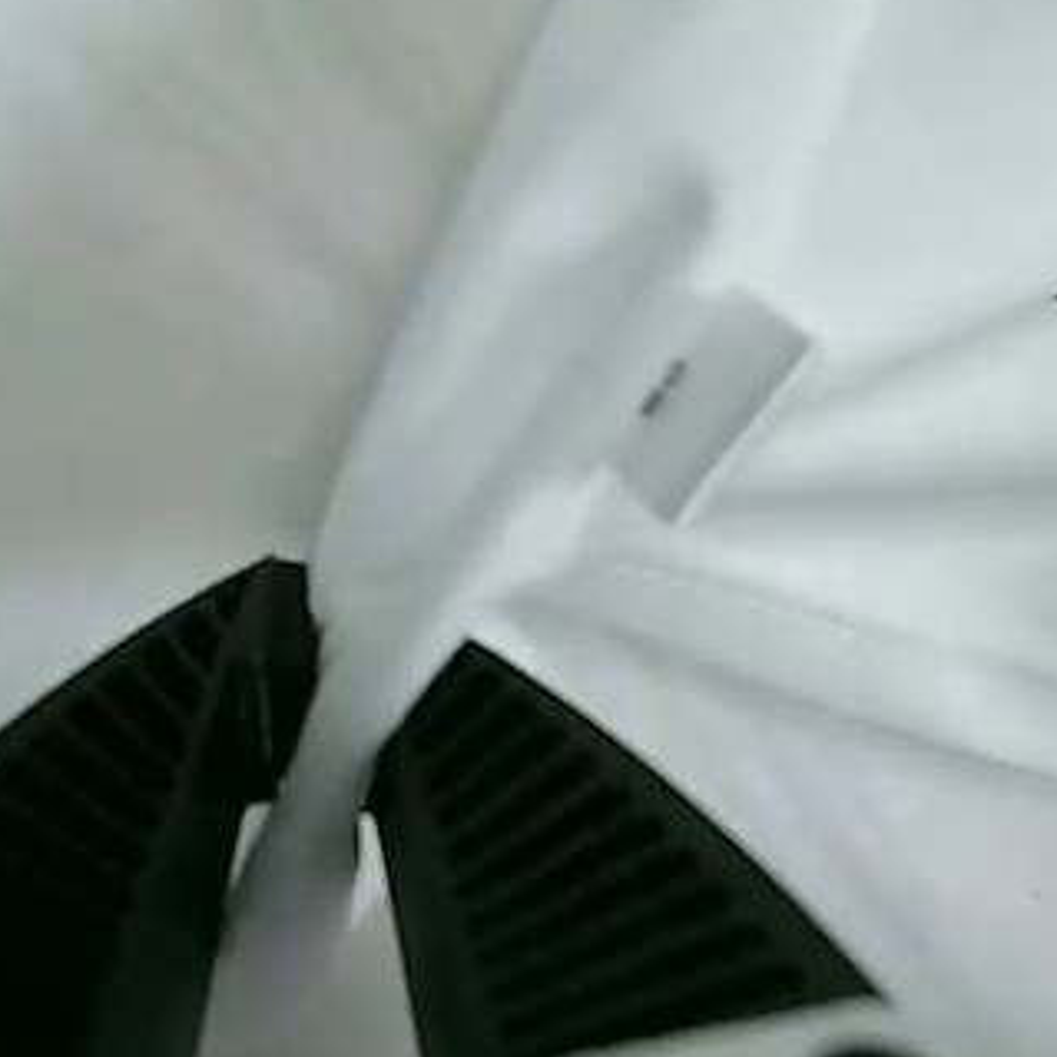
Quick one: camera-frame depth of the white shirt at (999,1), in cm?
15.3 cm
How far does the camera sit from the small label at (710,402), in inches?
6.0 in
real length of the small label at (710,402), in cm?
2.3 cm
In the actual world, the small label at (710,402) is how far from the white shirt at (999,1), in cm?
5.0 cm
